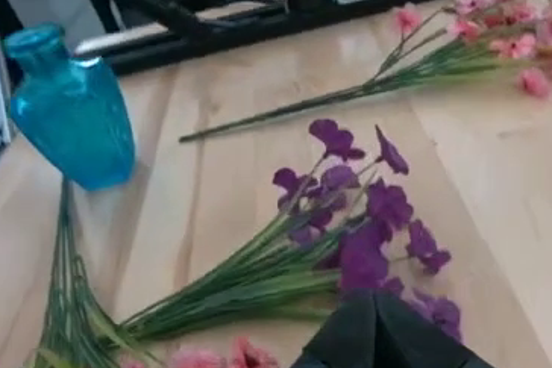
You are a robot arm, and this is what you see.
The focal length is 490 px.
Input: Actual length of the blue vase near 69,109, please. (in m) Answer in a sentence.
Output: The estimate for the length of the blue vase near 69,109 is 0.132 meters.
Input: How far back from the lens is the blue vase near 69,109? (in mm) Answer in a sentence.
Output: The distance from the camera to the blue vase near 69,109 is 368 millimeters.
